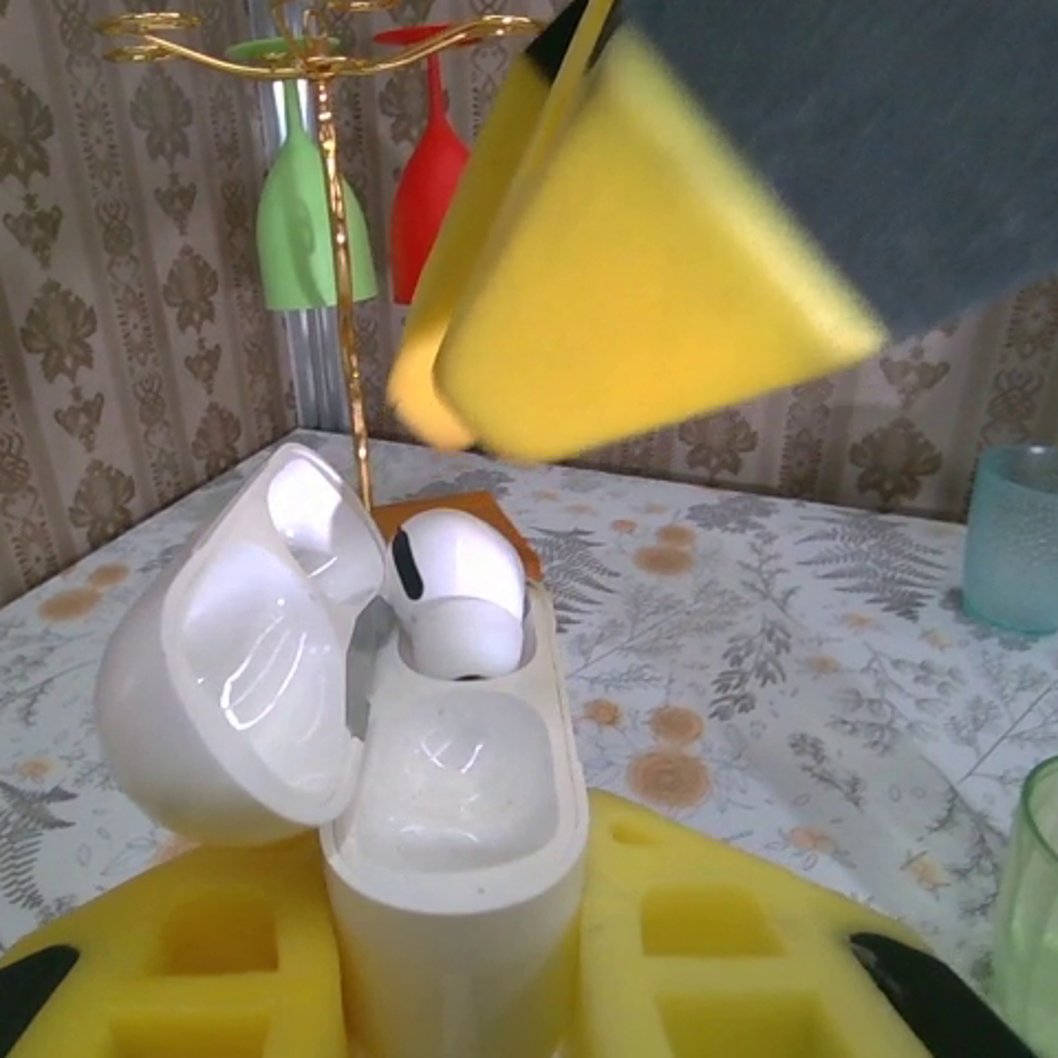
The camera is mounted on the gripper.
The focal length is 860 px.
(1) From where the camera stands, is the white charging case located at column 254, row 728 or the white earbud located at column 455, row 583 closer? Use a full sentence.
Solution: Of the white earbud located at column 455, row 583 and the white charging case located at column 254, row 728, the one nearer the lens is the white charging case.
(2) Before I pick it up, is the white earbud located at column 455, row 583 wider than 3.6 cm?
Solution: No
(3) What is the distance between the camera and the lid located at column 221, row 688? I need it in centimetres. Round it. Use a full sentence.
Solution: The distance from the camera to the lid located at column 221, row 688 is 6 cm.
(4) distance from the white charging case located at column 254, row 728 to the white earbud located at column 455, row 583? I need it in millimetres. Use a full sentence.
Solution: Between the white charging case located at column 254, row 728 and the white earbud located at column 455, row 583, the distance is 35 mm.
